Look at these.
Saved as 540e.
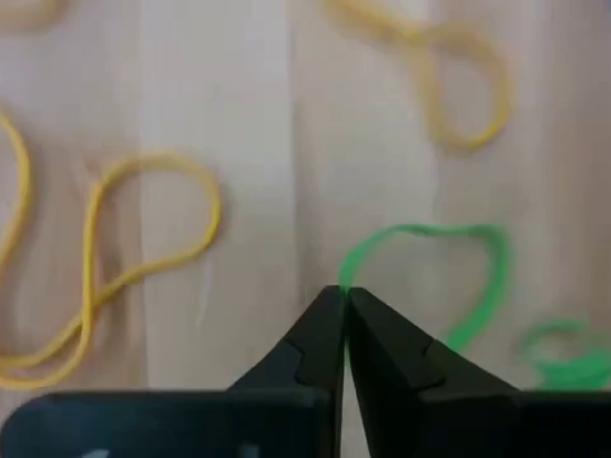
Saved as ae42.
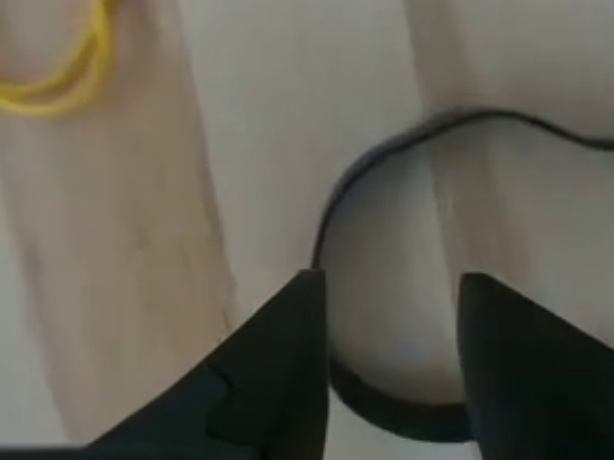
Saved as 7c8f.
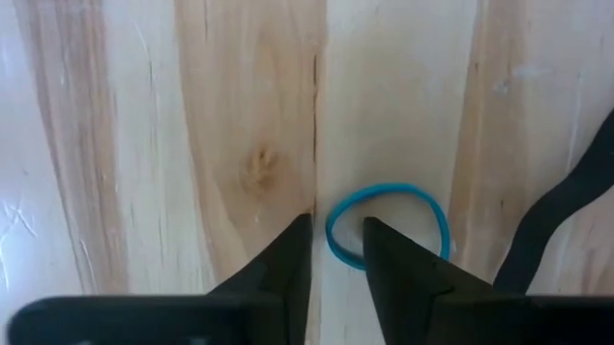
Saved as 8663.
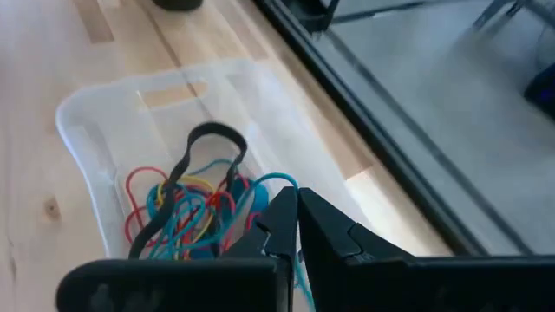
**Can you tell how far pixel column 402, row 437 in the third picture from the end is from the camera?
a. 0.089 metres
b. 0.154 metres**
b.

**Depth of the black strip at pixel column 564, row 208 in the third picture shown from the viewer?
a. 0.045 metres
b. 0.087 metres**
b.

